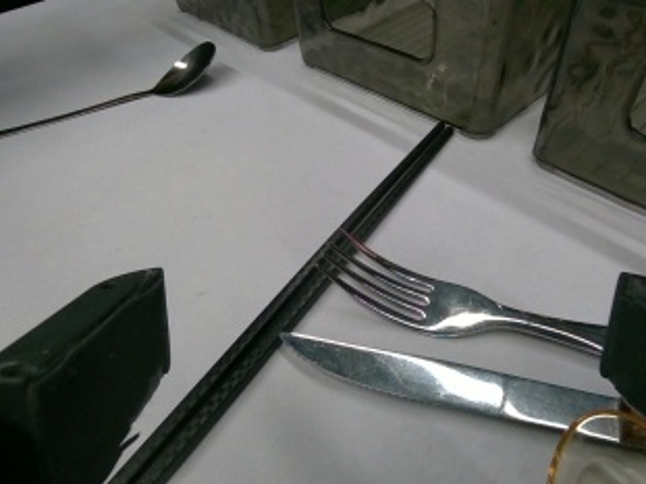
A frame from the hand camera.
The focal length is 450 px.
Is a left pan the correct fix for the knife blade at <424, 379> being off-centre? no
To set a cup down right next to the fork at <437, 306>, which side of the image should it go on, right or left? right
